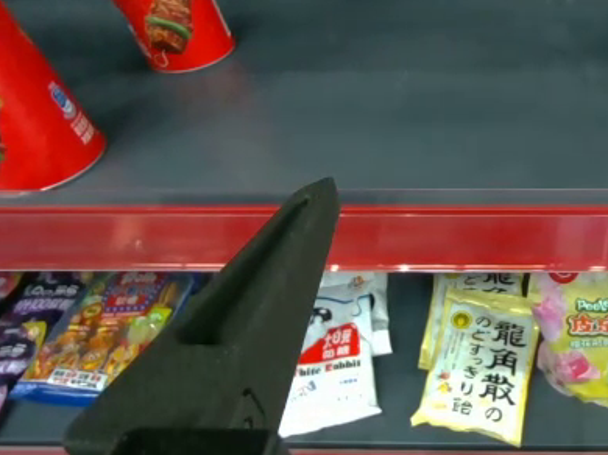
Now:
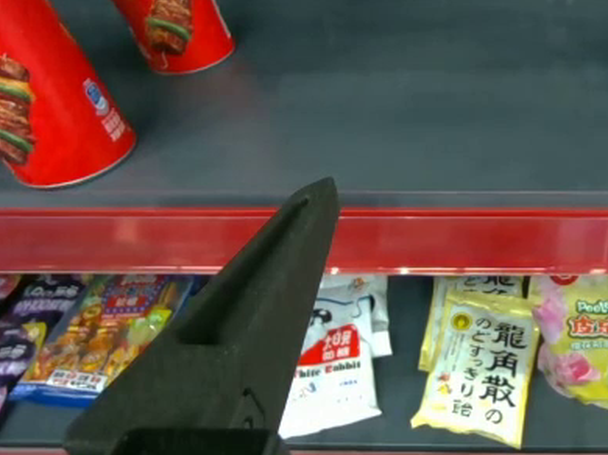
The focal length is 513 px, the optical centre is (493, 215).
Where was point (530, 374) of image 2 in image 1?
[530, 373]
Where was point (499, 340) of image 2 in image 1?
[499, 338]
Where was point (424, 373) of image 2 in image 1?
[424, 371]
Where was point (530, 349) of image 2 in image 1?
[530, 348]
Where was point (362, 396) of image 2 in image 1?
[362, 395]
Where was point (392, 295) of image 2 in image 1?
[391, 293]
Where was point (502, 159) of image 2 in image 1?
[502, 157]
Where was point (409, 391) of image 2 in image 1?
[409, 390]
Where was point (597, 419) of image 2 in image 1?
[597, 418]
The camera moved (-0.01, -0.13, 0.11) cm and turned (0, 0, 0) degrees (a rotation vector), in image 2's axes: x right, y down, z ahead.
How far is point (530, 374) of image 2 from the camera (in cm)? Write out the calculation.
Same point in image 1: (530, 373)
Lens distortion: small
Without the rotation = (530, 373) rotated by (0, 0, 0) degrees = (530, 373)
Disparity in y = 373 - 374 = -1 px, too small to triangulate
Estimated depth ≈ 65.4 cm
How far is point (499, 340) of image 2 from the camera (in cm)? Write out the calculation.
Same point in image 1: (499, 338)
Lens distortion: small
Without the rotation = (499, 338) rotated by (0, 0, 0) degrees = (499, 338)
Disparity in y = 338 - 340 = -2 px, too small to triangulate
Estimated depth ≈ 67.0 cm
